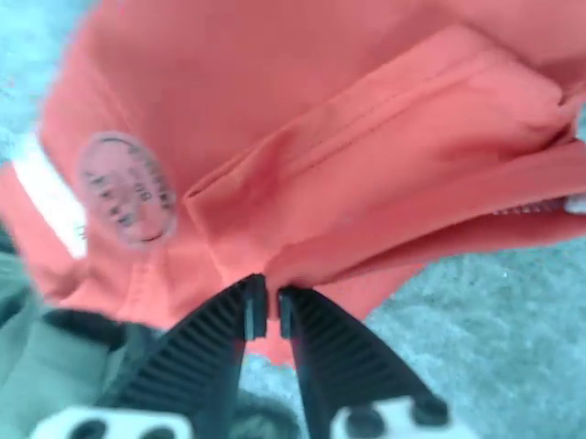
- What's the depth to the round label? Answer in a sentence.
- In camera coordinates, the round label has a depth of 0.13 m.
- 0.06 m of clearance, enough for the round label? Answer yes or no.
- yes
